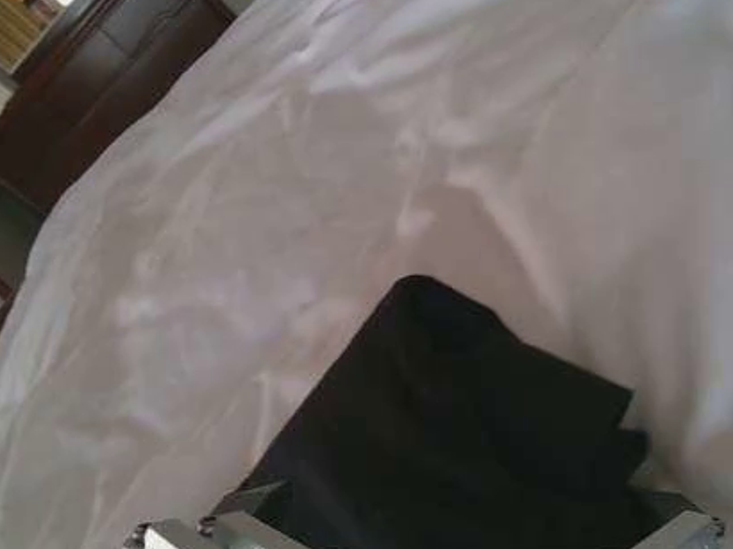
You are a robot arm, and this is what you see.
depth to the black cloth at (458, 412) (m) = 0.228
the point at (229, 458) depth value (m) = 0.355
closer to camera (the point at (437, 238) vs the point at (673, 83)) = point at (673, 83)
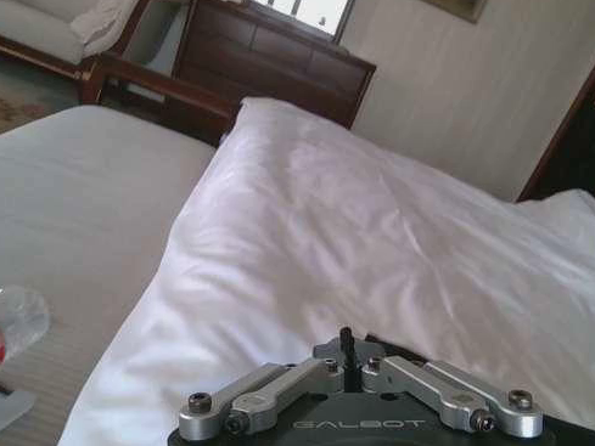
depth to the point at (142, 91) (m) = 3.366
the point at (301, 260) depth value (m) = 0.565
closer to camera (the point at (377, 258) vs the point at (483, 68)) = point at (377, 258)
